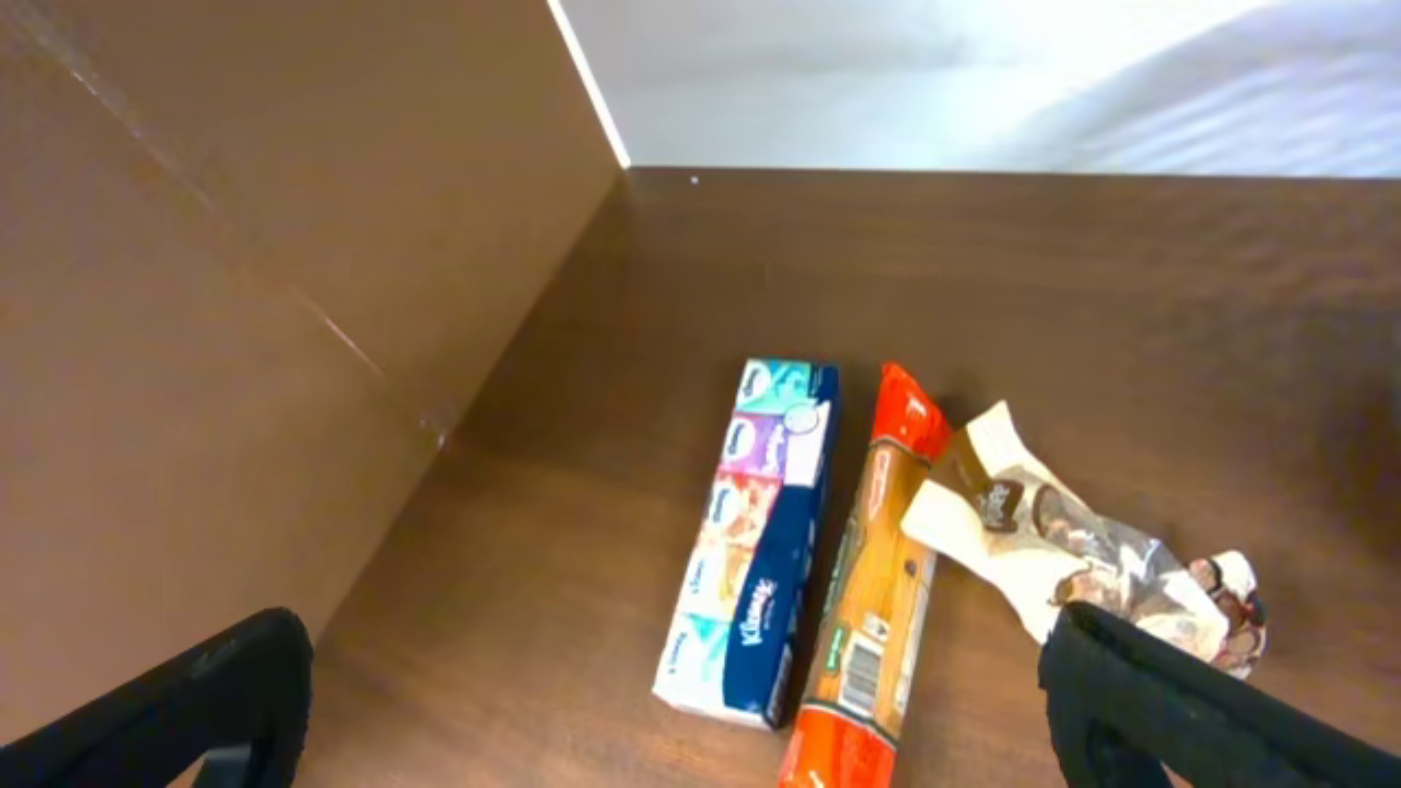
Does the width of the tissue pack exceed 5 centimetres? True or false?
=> true
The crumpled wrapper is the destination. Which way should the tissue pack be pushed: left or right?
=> right
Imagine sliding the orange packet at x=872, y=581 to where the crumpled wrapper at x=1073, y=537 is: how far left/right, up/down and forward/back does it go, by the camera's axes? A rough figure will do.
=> 12 centimetres right, 3 centimetres up, 1 centimetre back
